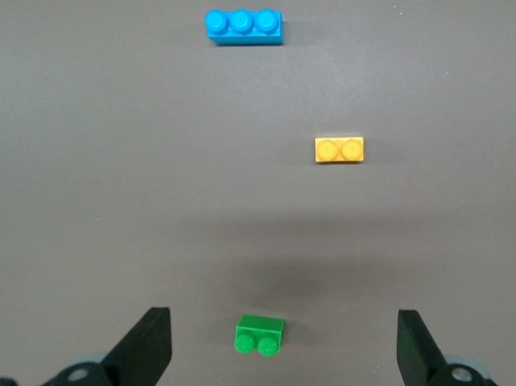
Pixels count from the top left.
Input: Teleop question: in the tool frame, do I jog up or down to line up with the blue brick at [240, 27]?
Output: Up.
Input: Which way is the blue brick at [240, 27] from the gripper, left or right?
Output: Left.
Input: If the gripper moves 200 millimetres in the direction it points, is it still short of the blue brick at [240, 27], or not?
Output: Yes.
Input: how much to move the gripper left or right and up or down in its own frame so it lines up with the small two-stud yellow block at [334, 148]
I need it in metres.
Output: 0.041 metres to the right; 0.063 metres up.
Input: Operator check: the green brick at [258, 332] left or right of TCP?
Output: Left.
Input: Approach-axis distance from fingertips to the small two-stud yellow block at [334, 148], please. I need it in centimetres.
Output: Approx. 34.0 centimetres.
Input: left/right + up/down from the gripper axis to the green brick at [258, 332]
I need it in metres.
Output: 0.062 metres to the left; 0.187 metres down.
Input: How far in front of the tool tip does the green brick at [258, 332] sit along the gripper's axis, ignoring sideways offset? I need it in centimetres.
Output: Approx. 34.4 centimetres.
